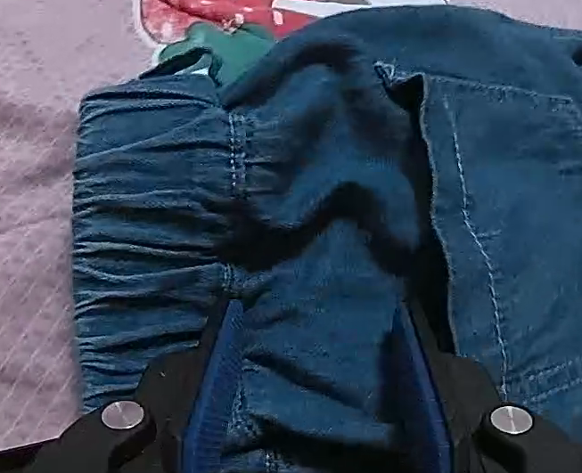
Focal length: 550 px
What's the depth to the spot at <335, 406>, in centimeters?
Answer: About 12.1 cm from the camera.
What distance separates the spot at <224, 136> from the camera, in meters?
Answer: The spot at <224, 136> sits about 0.137 m away.
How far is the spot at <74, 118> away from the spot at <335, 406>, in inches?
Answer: 4.3 in or so.
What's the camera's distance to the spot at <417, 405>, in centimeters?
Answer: Depth: 9.1 cm.
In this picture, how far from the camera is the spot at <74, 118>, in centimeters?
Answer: Approximately 15.1 cm.
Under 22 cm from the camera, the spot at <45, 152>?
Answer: Yes.
